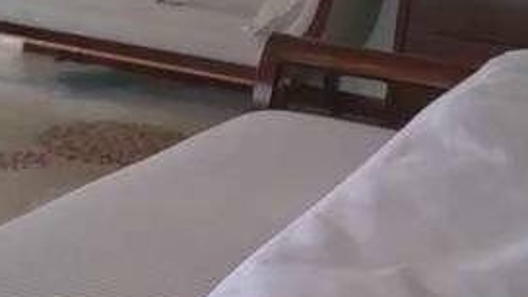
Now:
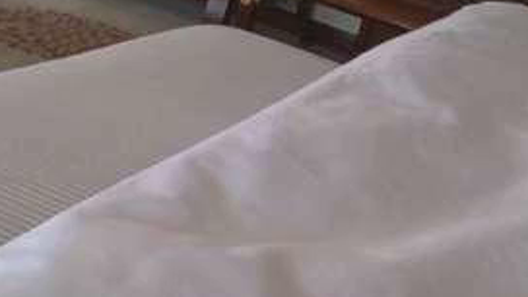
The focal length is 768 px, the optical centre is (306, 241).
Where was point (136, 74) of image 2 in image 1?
[209, 164]
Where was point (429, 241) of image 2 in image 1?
[513, 252]
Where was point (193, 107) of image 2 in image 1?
[264, 185]
